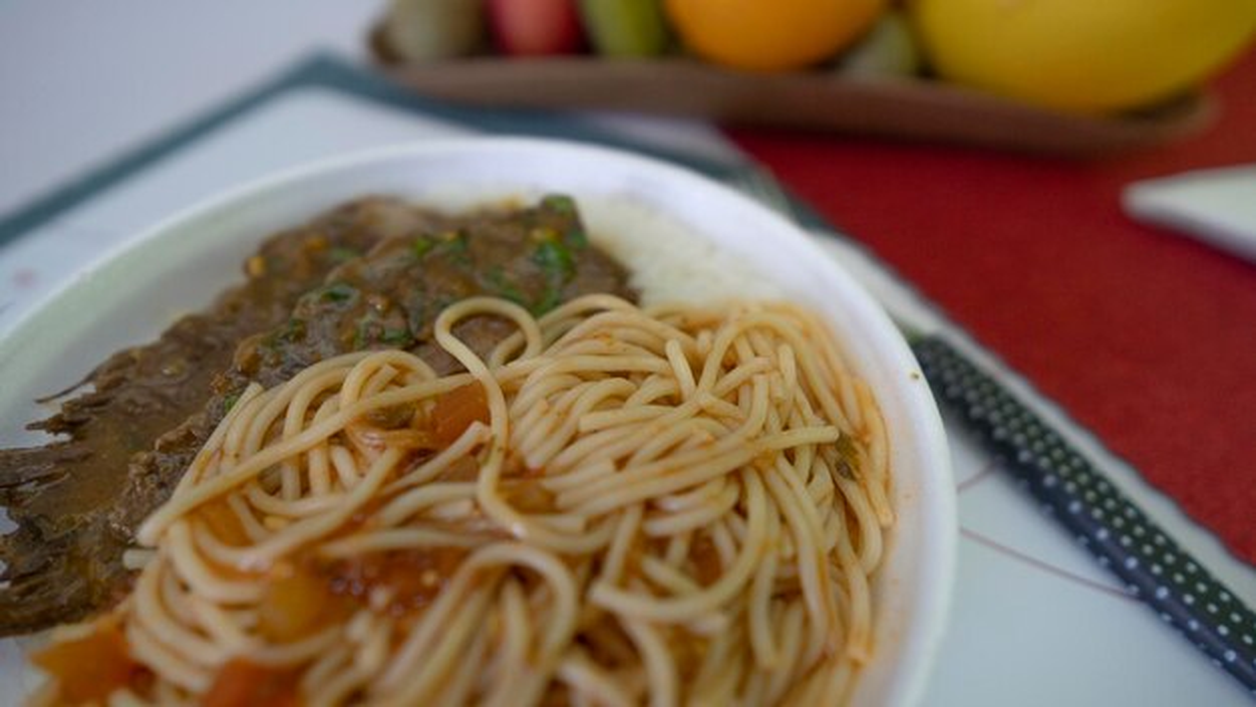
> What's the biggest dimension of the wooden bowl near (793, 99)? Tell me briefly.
around 13.4 inches
